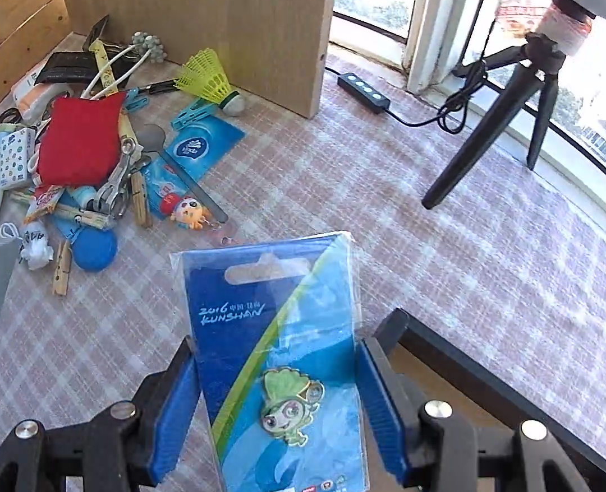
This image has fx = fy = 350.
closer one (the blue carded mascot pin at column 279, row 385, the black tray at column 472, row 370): the blue carded mascot pin
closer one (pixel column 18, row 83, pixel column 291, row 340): pixel column 291, row 340
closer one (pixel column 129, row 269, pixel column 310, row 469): pixel column 310, row 469
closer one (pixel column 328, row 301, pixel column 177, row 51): pixel column 328, row 301
